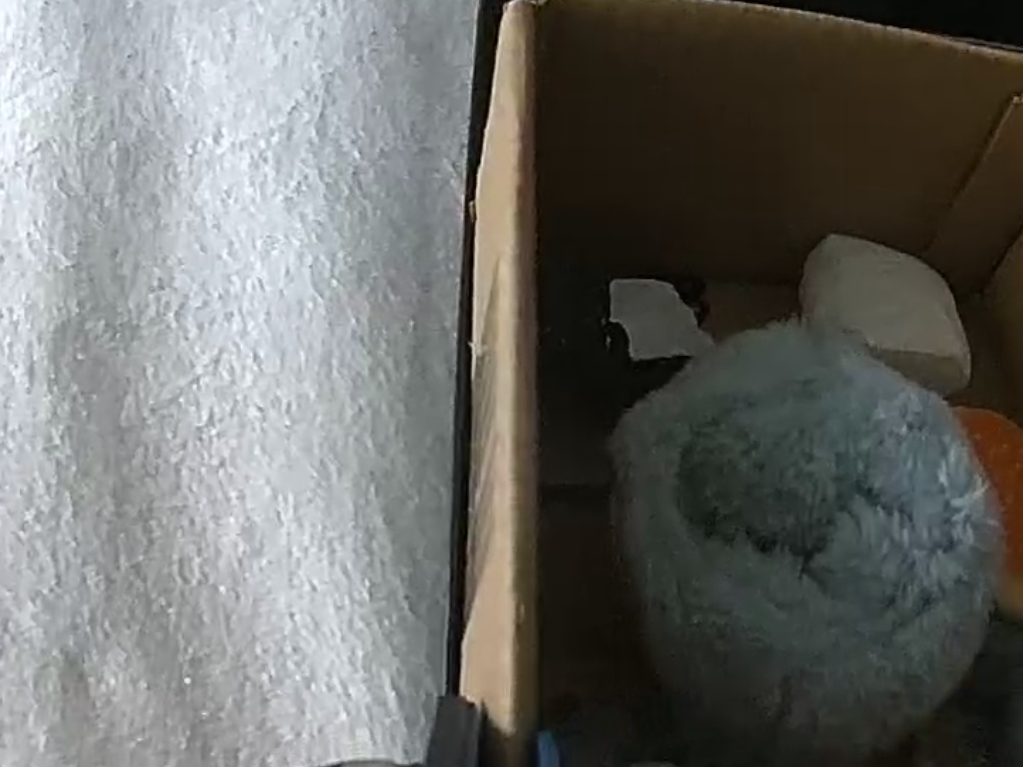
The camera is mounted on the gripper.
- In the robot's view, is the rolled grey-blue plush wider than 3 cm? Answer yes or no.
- Yes.
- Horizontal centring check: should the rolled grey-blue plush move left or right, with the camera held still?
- Left.
